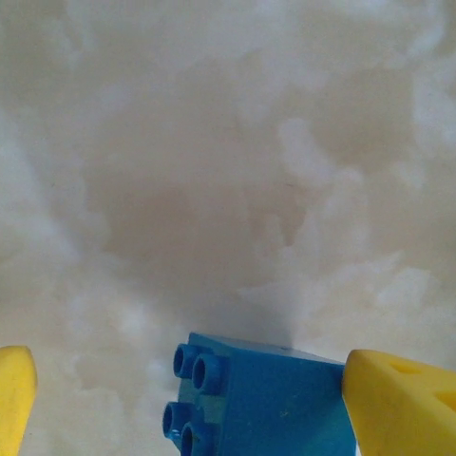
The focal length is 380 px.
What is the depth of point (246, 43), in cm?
11.8
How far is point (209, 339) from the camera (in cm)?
10.7
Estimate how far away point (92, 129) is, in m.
0.113
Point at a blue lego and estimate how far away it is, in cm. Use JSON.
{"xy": [255, 399], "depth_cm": 9.0}
